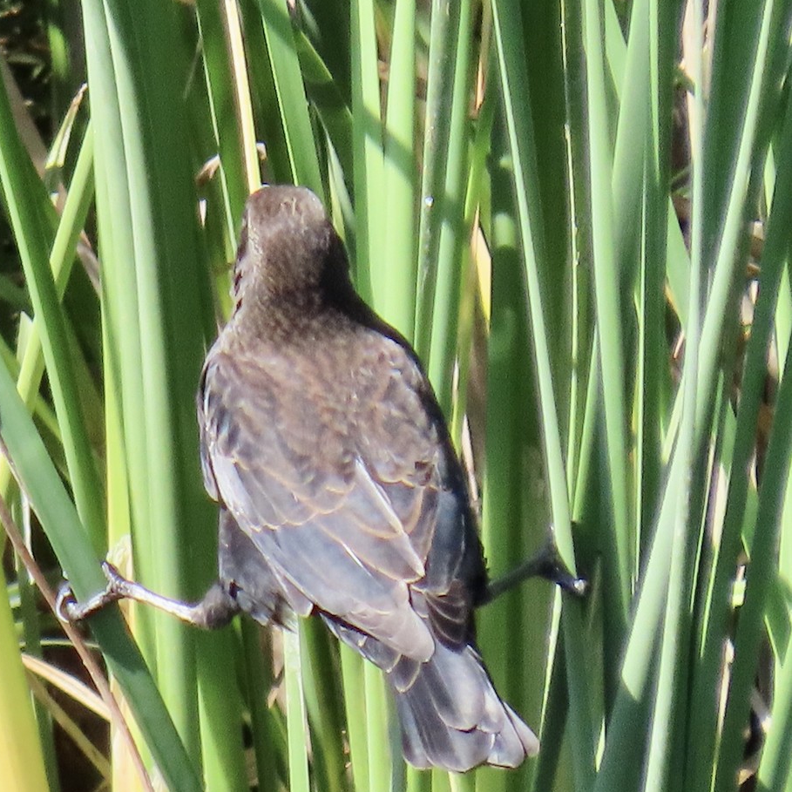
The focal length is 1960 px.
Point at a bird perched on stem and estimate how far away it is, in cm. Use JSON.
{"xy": [344, 491], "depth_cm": 53.9}
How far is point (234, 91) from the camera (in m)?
0.54
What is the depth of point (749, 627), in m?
0.46
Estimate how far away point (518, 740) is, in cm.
48.1
